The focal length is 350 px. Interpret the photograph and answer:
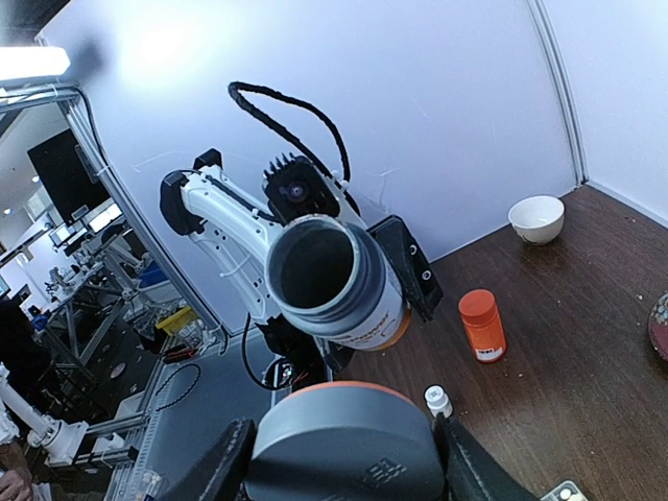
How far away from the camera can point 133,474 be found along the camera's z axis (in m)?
0.572

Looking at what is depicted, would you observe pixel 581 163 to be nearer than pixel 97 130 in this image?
No

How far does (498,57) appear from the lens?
0.638 m

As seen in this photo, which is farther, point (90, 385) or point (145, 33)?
point (90, 385)

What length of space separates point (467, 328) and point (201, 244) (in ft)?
1.341

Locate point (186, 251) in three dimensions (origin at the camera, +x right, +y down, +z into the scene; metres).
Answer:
(-0.358, 0.007, 0.778)

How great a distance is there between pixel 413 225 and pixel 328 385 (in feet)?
2.426

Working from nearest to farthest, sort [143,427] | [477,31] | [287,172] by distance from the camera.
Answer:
[287,172], [477,31], [143,427]

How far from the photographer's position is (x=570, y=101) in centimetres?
65.9

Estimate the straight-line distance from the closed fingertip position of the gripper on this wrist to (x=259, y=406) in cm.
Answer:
60.7

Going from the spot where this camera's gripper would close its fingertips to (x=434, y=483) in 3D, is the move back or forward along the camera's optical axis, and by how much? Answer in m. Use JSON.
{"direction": "back", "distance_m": 0.019}

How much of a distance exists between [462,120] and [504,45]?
0.204 meters

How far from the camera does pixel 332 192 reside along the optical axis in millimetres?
235

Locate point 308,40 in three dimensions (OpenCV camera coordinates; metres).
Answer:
(-0.060, -0.403, 0.606)

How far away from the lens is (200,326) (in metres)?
0.933

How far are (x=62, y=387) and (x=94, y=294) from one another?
61.43 inches

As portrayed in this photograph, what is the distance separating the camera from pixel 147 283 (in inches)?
39.20

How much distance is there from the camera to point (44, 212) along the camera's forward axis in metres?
3.208

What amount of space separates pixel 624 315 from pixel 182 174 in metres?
0.665

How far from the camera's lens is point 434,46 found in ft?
2.048

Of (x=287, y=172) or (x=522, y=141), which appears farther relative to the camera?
(x=522, y=141)

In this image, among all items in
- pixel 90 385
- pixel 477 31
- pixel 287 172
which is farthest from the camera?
pixel 90 385

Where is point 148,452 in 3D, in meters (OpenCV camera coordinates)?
(-0.426, 0.458, 0.622)

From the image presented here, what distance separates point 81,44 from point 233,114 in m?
0.409

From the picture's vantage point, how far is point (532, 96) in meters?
0.678

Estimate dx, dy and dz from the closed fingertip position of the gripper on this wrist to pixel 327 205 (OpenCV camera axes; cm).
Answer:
(-1.0, -8.3, 14.4)

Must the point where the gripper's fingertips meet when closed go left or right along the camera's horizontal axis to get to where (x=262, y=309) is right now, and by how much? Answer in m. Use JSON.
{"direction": "left", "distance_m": 0.126}
